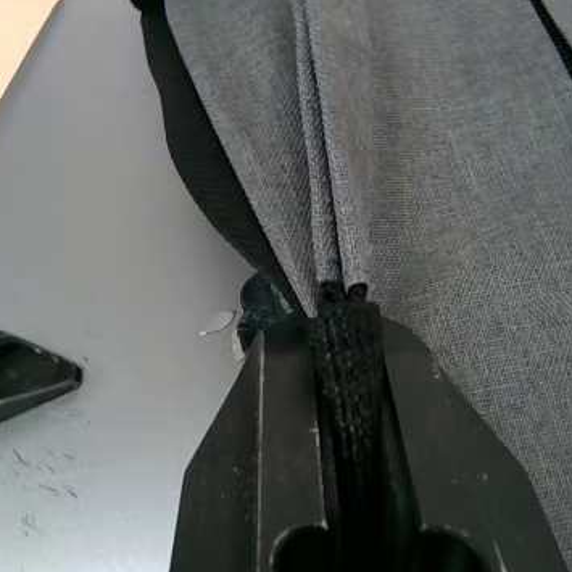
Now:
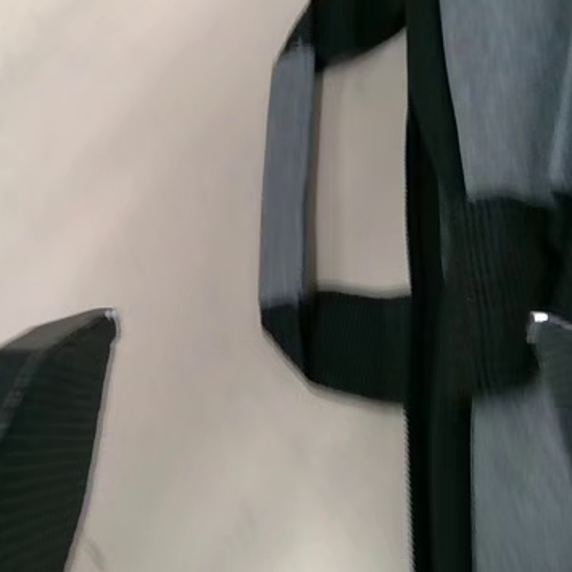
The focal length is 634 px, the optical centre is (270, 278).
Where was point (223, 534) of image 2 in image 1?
out of view
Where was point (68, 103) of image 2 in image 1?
out of view
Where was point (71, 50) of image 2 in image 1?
out of view
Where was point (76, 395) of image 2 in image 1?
on the gripper
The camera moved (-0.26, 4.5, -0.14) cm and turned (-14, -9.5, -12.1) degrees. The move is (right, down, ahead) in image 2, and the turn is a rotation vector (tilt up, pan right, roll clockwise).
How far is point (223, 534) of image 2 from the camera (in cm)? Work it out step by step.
Same point in image 1: out of view, so can't triangulate
Depth by eye: about 17.1 cm
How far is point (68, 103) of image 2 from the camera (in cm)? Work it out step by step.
Same point in image 1: out of view, so can't triangulate
Depth by eye: about 27.1 cm
